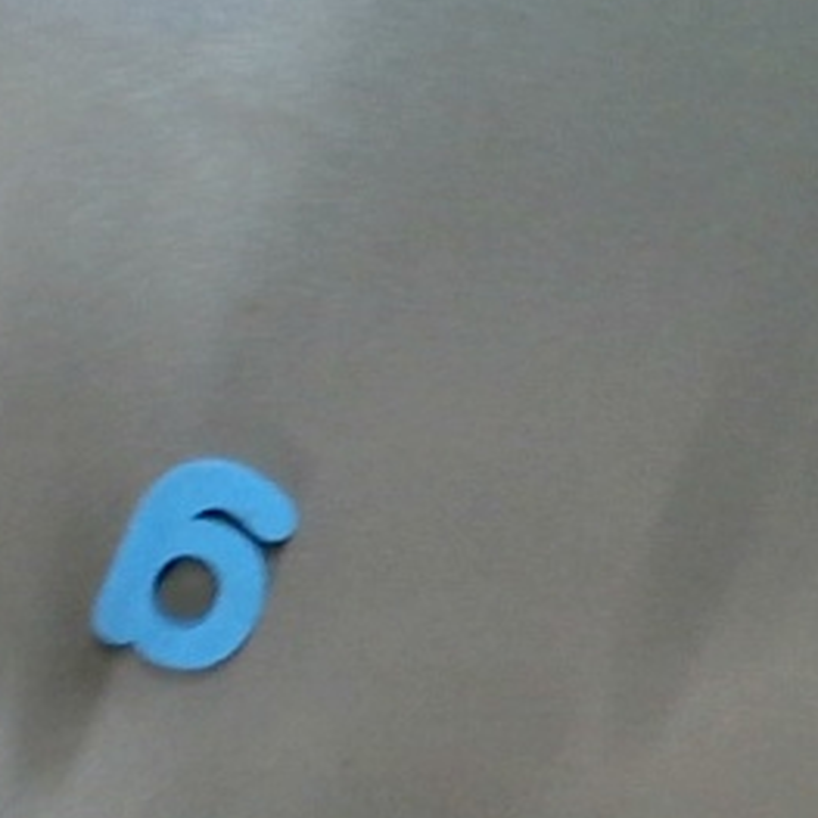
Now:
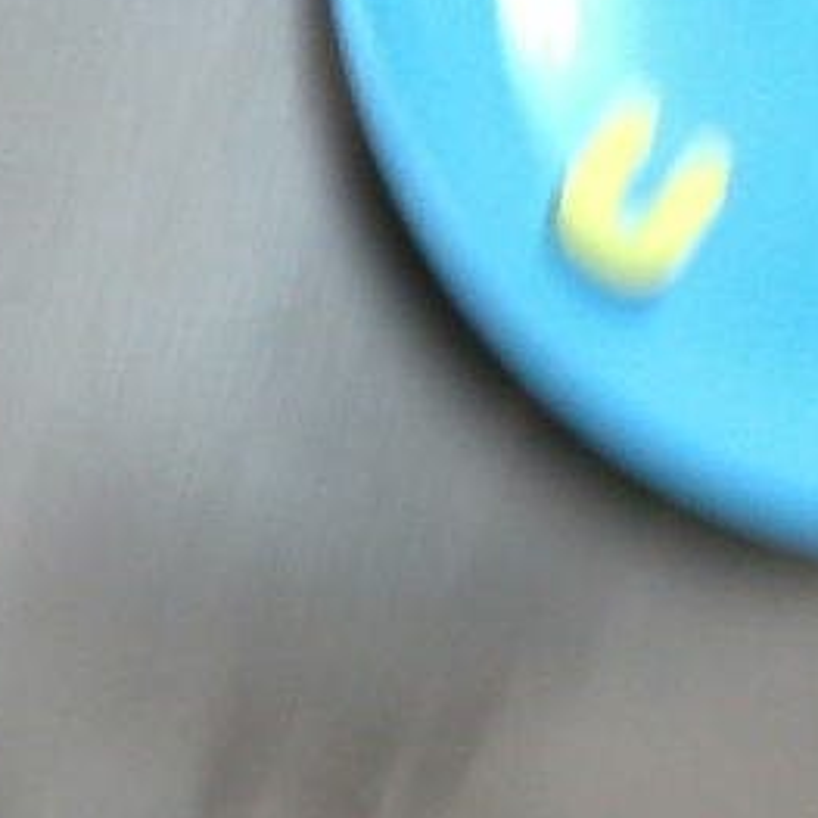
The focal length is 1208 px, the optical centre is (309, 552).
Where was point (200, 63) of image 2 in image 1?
out of view
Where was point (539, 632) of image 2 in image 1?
out of view
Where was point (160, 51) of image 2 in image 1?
out of view
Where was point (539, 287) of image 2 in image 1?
out of view
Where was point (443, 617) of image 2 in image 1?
out of view
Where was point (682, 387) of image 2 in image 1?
out of view
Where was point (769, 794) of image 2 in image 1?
out of view
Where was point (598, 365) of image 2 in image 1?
out of view
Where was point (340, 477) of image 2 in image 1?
out of view
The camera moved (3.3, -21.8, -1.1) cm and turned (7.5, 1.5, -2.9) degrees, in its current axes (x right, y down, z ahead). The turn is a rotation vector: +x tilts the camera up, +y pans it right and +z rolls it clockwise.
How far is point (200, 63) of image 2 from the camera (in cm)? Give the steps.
In image 1: out of view, so can't triangulate
Depth by eye ≈ 19.4 cm
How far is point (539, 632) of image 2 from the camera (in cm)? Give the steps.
In image 1: out of view, so can't triangulate
Depth by eye ≈ 20.1 cm
